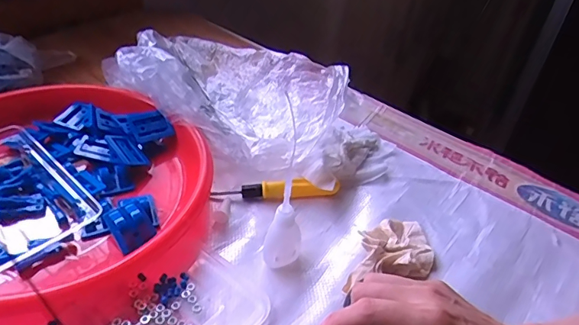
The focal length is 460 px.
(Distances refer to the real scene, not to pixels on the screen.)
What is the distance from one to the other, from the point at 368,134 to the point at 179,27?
0.415 metres

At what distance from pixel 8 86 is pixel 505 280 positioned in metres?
0.586

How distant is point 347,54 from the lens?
4.933 feet

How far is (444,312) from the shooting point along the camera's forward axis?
30.9cm

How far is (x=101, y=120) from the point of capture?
519mm

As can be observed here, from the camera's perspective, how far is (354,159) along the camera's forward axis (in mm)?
529

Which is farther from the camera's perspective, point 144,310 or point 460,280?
point 460,280

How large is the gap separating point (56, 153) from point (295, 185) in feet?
0.824

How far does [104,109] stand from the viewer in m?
0.545

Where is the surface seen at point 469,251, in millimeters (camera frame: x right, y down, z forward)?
(174, 86, 449)

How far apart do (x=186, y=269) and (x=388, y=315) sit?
6.98 inches

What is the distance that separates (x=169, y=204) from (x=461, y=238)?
0.295 metres

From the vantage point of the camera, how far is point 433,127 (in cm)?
61.6

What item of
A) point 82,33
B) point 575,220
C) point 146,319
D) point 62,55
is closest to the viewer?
point 146,319

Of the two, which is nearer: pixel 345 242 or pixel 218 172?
pixel 345 242

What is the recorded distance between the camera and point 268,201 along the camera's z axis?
1.564ft

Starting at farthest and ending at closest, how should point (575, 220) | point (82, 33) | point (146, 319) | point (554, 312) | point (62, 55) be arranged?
point (82, 33) > point (62, 55) > point (575, 220) > point (554, 312) > point (146, 319)

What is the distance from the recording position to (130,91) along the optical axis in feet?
1.797

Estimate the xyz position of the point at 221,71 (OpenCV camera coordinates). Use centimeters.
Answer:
(-8.7, -11.7, 59.5)

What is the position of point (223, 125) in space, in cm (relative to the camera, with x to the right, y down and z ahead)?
(-7.3, -4.1, 51.2)

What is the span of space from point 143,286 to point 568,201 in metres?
0.458

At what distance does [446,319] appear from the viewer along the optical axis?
0.307 meters
